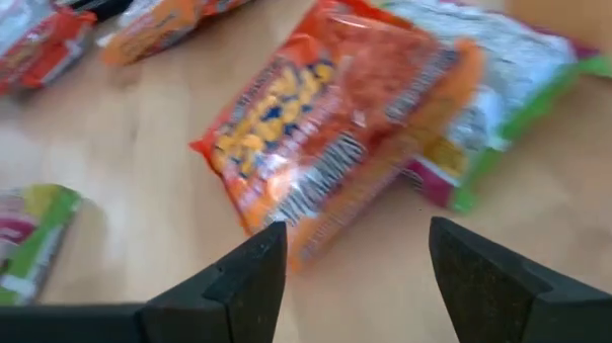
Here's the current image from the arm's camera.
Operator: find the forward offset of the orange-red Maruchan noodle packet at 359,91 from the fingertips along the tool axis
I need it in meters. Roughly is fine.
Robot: 0.06 m
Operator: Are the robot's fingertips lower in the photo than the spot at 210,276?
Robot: no
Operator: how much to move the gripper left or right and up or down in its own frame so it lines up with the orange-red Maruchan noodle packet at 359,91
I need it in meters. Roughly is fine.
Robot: 0.01 m right and 0.04 m up
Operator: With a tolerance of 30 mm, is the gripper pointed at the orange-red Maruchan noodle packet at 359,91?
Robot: no
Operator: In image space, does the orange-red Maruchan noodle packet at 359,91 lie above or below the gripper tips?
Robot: above
